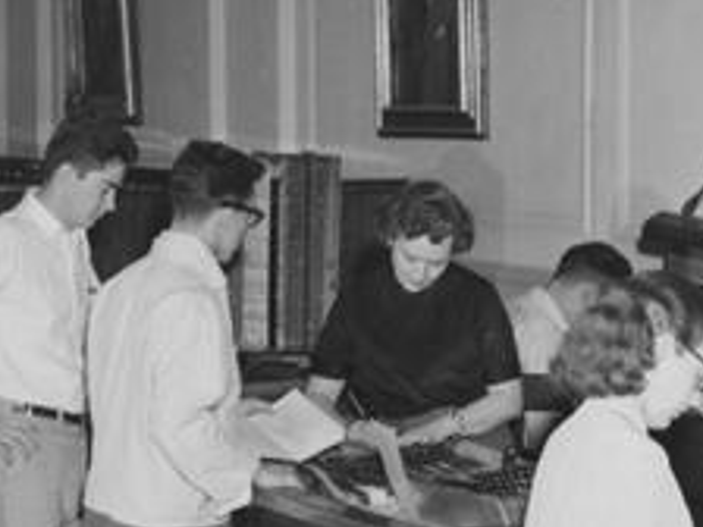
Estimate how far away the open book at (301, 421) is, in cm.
661.3
